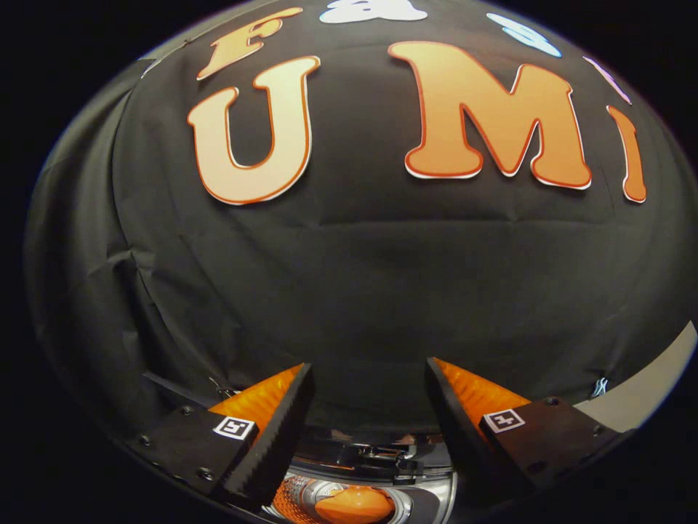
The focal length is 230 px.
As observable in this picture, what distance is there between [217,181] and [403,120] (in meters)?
0.373

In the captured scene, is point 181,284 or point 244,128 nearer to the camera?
point 244,128

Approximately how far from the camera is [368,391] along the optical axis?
1.893 ft

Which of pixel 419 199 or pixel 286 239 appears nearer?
pixel 419 199

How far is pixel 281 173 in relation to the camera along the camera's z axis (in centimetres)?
36.5

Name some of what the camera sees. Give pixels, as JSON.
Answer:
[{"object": "small square marker tag", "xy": [235, 427]}]

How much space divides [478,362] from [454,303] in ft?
0.759

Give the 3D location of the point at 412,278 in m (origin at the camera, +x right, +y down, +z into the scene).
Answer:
(0.110, 0.033, 0.398)

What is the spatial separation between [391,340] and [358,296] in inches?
5.56

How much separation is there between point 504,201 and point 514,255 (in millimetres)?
112

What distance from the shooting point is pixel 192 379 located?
560 millimetres

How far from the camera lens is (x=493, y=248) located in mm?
341

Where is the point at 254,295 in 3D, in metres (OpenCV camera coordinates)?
(-0.222, 0.087, 0.509)

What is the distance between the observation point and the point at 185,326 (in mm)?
538

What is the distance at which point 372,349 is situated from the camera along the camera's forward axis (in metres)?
0.495

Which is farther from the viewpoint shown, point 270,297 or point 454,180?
point 270,297

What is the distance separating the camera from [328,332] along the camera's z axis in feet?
1.650

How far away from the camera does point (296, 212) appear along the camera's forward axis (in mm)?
392
